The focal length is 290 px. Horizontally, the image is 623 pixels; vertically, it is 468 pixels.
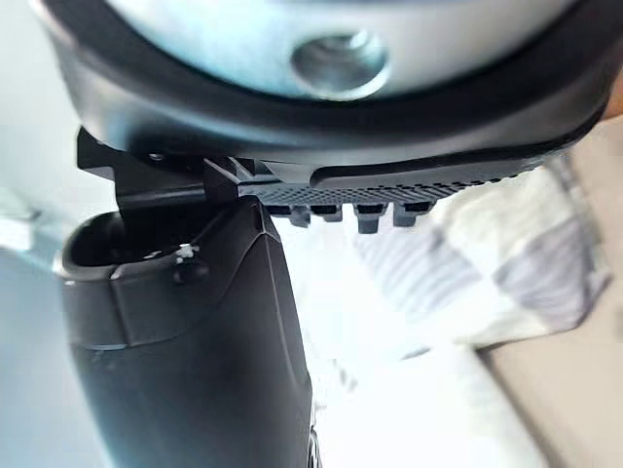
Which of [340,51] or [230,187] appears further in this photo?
[230,187]

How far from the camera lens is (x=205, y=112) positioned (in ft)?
0.160

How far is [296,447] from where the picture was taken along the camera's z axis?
7.7cm

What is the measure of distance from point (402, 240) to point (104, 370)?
31.0cm

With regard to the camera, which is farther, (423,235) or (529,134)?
(423,235)

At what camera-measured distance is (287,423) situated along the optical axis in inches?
2.94

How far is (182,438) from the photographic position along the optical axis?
2.28 inches

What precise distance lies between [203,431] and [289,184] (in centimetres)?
5.6

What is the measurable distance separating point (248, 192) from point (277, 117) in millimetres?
31

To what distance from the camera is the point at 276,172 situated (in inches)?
2.59

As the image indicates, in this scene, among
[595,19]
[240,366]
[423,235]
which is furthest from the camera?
[423,235]

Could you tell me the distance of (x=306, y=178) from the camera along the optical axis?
69 mm

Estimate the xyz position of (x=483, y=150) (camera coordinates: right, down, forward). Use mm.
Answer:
(33, -17, 58)

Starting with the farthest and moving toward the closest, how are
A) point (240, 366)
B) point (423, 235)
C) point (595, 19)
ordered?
point (423, 235), point (240, 366), point (595, 19)

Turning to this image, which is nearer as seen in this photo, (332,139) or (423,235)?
(332,139)

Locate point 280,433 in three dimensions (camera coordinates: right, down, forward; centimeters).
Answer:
(-0.9, 4.8, 7.2)

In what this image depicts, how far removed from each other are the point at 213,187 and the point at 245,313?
0.027m

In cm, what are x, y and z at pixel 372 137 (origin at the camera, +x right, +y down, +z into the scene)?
(1.0, -1.8, 5.2)

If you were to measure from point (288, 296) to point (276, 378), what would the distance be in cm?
2.0

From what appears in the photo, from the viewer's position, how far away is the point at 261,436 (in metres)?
0.067

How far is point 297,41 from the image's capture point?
4.2cm

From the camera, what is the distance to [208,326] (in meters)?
0.055

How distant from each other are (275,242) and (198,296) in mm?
29
